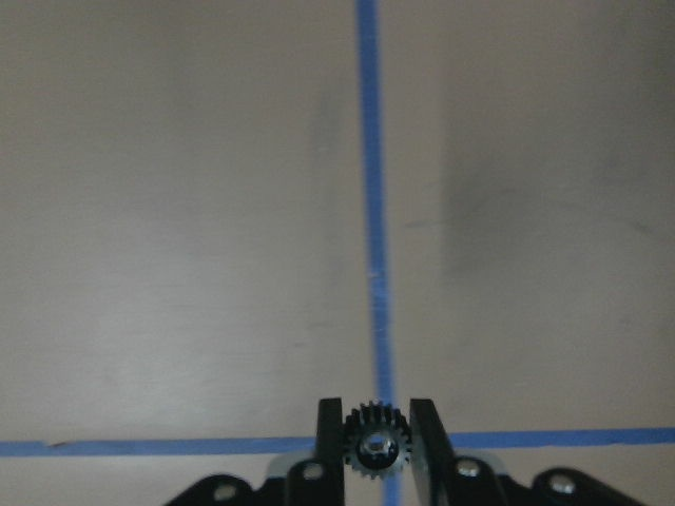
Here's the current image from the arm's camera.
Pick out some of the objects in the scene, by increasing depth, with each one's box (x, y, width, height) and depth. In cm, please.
blue tape: [355, 0, 46, 506]; 22.9 cm
blue tape: [0, 427, 675, 31]; 26.2 cm

